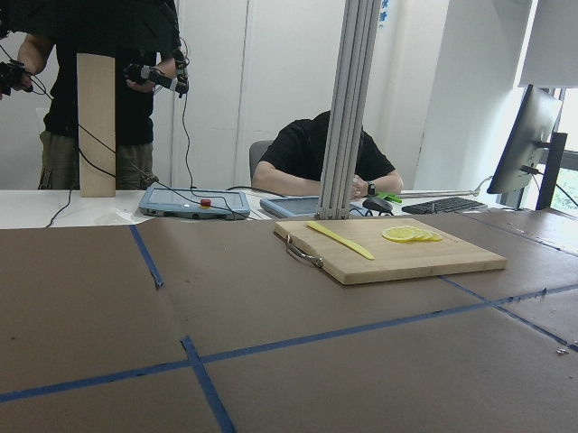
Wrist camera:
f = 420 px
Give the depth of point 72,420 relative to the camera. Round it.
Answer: approx. 29 cm
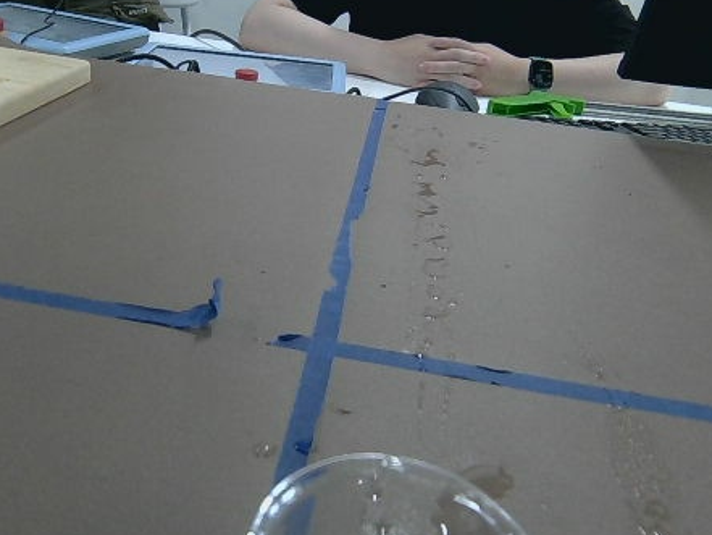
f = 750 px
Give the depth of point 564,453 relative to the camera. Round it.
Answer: approx. 26 cm
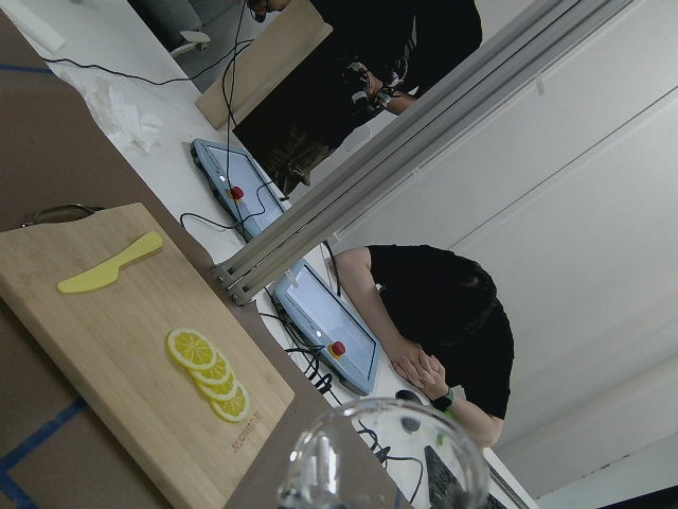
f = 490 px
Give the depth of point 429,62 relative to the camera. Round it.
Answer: approx. 153 cm
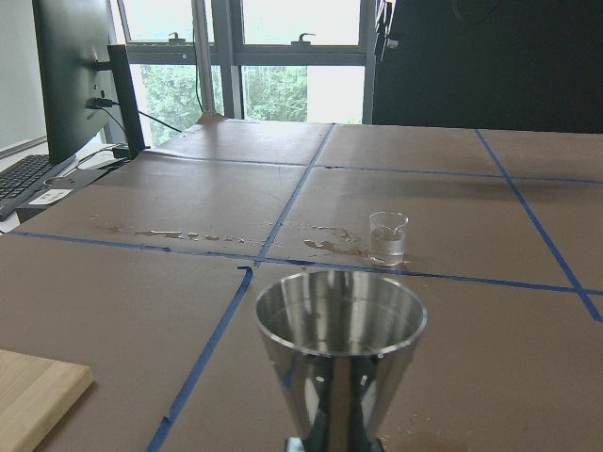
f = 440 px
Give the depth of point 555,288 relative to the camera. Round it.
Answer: approx. 53 cm
